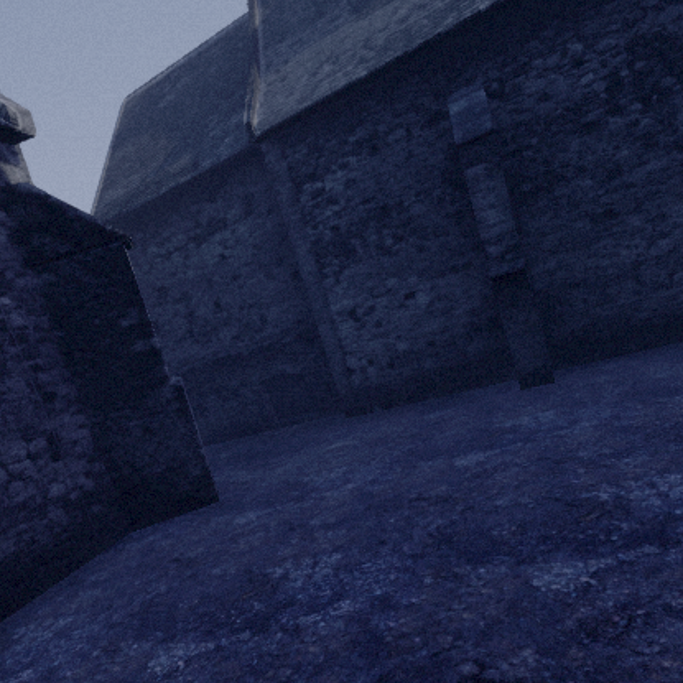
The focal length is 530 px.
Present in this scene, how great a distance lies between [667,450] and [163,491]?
23.6 ft

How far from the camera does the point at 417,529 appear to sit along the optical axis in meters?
5.62

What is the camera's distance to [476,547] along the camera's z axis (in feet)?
16.1

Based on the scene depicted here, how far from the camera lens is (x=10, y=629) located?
18.7 feet

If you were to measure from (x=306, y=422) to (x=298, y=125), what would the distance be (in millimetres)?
7287

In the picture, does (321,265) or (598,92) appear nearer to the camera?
(598,92)

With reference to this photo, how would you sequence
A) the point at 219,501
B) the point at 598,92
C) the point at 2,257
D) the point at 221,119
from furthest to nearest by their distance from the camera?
the point at 221,119, the point at 598,92, the point at 219,501, the point at 2,257

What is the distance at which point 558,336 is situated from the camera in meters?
11.5

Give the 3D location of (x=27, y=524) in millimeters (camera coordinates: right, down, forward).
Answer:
(-4515, 2616, 6792)

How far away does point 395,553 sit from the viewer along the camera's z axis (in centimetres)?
517

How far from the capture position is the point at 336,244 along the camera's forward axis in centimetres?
1269

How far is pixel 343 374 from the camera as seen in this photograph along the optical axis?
42.8 ft

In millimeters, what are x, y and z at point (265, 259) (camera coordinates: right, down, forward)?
(-2052, -2086, 14017)

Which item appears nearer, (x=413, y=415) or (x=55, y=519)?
(x=55, y=519)

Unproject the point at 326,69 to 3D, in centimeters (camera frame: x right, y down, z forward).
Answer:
(-43, -585, 1243)

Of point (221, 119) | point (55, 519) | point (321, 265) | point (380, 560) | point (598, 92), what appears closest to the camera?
point (380, 560)

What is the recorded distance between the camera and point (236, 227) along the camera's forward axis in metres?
14.1

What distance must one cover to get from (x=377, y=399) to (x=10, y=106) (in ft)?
30.2

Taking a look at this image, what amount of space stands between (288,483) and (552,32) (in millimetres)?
9486

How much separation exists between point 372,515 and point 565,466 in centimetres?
226

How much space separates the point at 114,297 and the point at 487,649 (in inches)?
297

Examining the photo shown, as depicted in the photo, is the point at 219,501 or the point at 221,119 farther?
the point at 221,119

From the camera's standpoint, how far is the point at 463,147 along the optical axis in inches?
423
